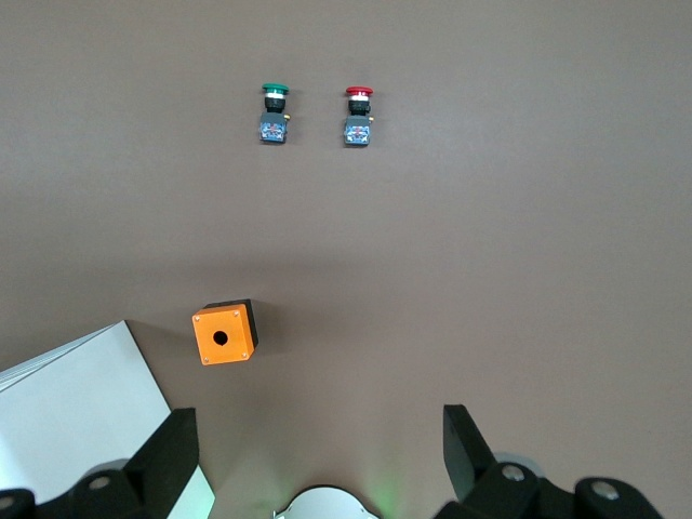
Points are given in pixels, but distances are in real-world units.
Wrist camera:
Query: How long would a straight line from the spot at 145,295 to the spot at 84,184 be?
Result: 0.194m
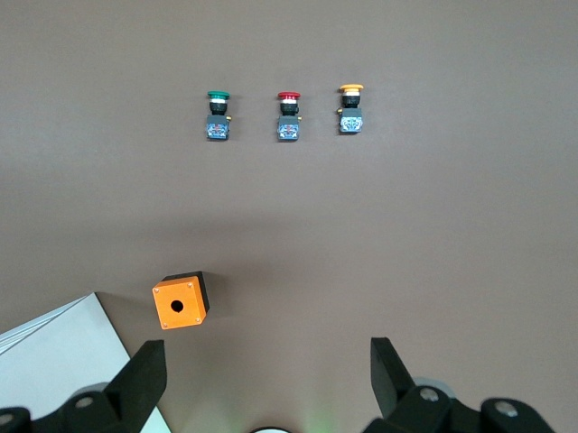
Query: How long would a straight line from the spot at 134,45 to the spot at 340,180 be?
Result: 0.424m
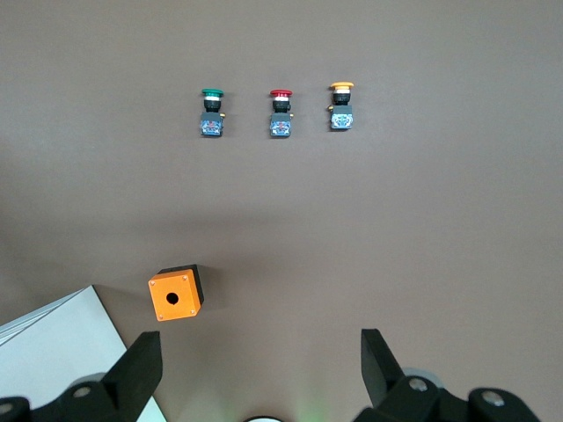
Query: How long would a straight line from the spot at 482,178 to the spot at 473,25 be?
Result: 0.266m
